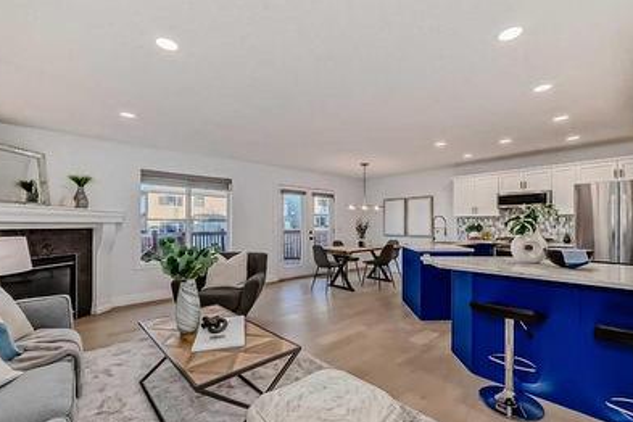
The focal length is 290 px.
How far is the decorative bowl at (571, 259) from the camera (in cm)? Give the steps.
Edge pixels: (546, 257), (590, 257)
True size ≈ 31.5 cm
Size in the image = 590 - 546 = 44 px
Depth = focal length × true size / size in the image = 290 × 31.5 / 44 = 207.6 cm
